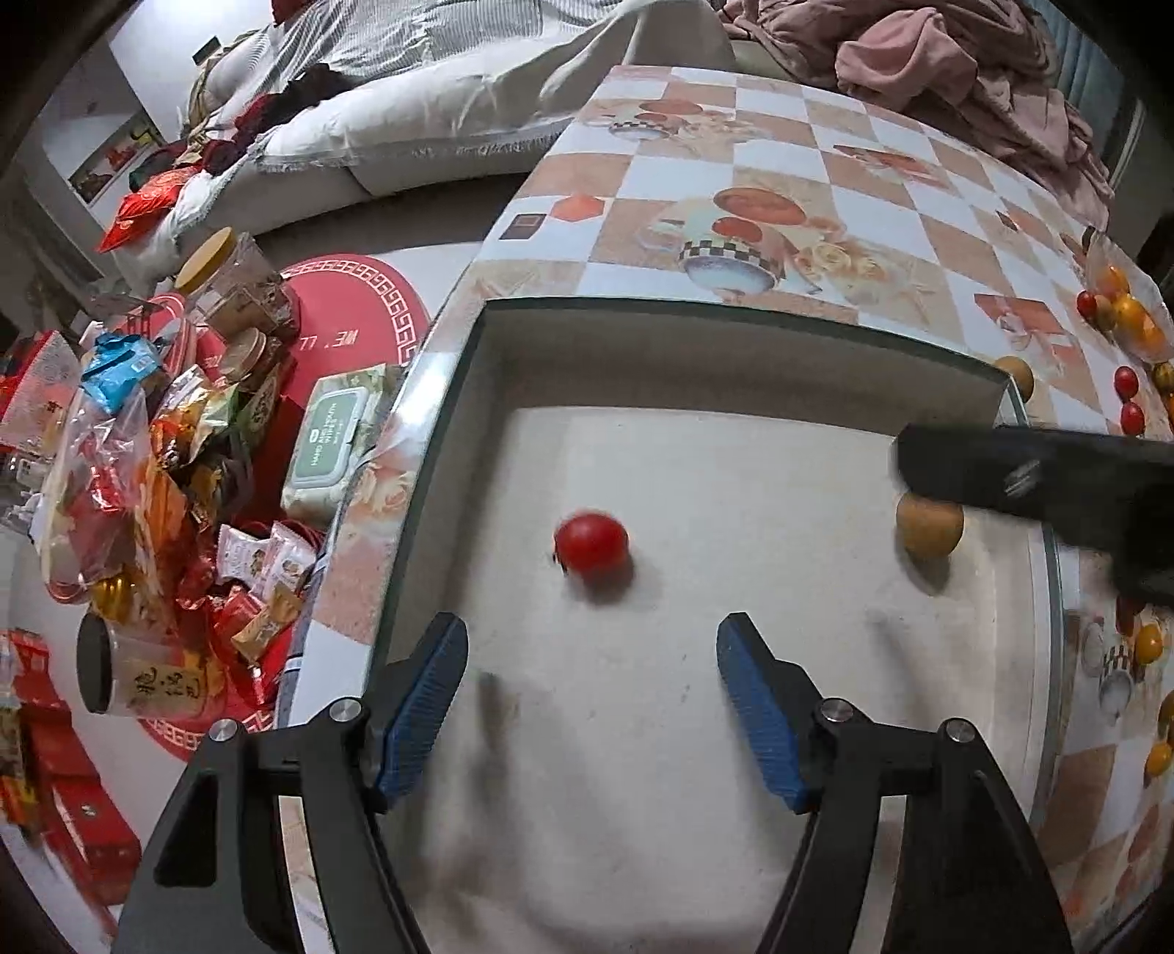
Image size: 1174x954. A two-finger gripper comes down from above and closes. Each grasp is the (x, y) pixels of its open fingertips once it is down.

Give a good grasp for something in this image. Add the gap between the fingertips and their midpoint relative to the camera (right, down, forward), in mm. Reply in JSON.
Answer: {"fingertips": [[586, 496], [602, 611]], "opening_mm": 38, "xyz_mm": [1, 16, 140]}

